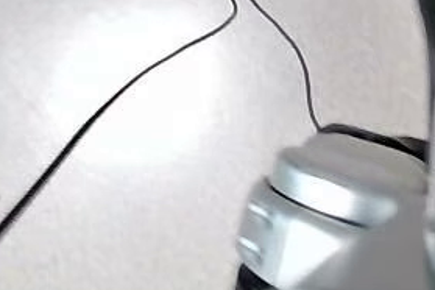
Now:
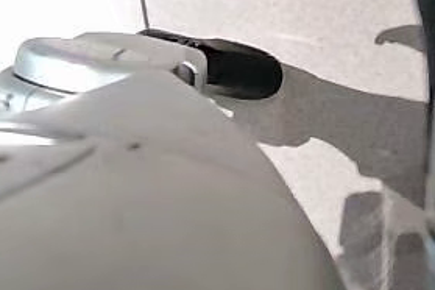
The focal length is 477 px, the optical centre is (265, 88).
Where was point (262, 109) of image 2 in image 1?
out of view
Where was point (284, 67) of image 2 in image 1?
out of view
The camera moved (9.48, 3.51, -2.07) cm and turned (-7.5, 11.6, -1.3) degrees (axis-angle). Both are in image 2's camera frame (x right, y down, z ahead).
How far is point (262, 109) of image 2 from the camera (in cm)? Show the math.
Same point in image 1: out of view, so can't triangulate
Depth by eye ≈ 60.4 cm
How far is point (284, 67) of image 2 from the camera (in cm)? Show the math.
Same point in image 1: out of view, so can't triangulate
Depth by eye ≈ 60.7 cm
